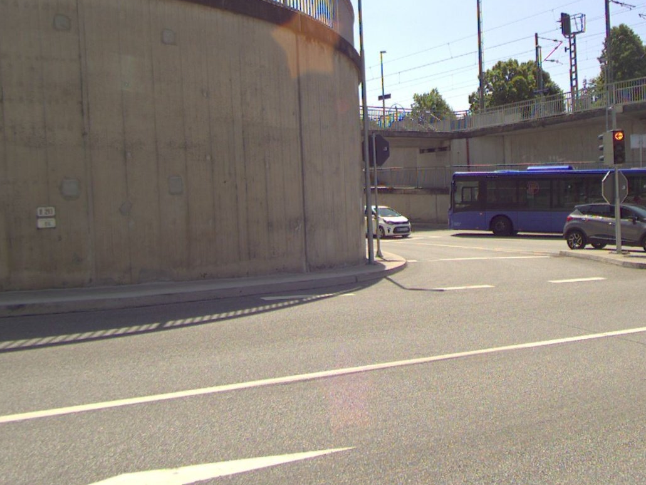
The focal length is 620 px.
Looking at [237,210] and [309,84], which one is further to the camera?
[309,84]

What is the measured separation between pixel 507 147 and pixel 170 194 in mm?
31760

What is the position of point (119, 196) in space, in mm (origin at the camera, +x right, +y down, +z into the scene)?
(-3008, -661, 9283)

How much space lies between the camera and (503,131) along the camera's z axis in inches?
1492

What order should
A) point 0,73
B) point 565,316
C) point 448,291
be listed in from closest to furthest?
point 565,316
point 0,73
point 448,291

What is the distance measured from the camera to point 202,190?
10.2 m

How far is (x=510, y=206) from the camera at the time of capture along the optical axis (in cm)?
2848

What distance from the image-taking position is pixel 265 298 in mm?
8722

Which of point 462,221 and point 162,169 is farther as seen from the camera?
point 462,221

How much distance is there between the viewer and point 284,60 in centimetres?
1174

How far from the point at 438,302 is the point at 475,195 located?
21853mm

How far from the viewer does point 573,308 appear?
8.09 metres

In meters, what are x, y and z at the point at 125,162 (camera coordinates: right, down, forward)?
(-2.95, -1.15, 9.31)

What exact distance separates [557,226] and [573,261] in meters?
7.26

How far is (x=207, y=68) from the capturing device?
1020 centimetres

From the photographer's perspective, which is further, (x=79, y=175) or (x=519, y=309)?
(x=79, y=175)

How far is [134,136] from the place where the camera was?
9.37 m

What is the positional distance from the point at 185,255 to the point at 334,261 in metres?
4.30

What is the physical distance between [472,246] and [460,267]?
23.5 ft

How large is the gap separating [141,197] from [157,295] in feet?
5.61

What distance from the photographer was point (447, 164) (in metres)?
39.5

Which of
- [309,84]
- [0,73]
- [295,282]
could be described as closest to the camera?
[0,73]

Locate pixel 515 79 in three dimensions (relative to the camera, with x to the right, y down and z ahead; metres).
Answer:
(23.00, -18.71, 71.64)
